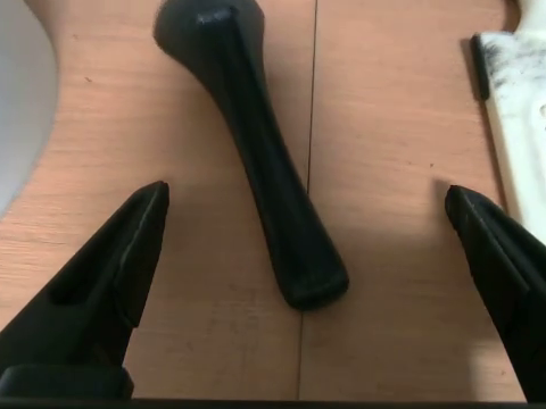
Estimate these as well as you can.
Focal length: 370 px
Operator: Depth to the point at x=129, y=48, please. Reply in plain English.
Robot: 6.4 inches, roughly.
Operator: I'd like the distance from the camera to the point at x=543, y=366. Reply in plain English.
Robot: Depth: 3.0 inches.
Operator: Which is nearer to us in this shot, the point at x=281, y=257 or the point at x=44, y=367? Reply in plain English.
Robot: Should be the point at x=44, y=367.
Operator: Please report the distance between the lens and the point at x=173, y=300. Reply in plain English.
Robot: Maybe 5.3 inches.
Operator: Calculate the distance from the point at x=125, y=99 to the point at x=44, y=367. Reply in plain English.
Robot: I'd say 4.8 inches.
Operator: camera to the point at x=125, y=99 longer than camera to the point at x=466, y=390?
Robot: yes
